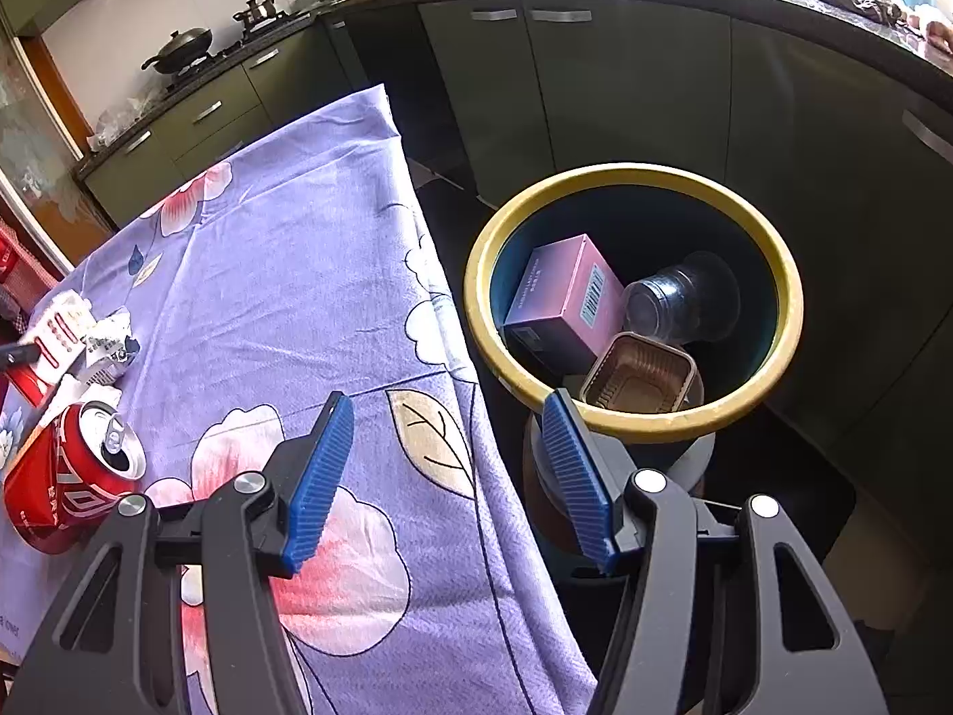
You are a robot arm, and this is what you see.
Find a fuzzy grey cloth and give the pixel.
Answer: No fuzzy grey cloth in view.
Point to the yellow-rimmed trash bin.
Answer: (785, 274)
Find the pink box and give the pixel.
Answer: (571, 293)
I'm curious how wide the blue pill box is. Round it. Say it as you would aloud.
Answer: Blue pill box not found.
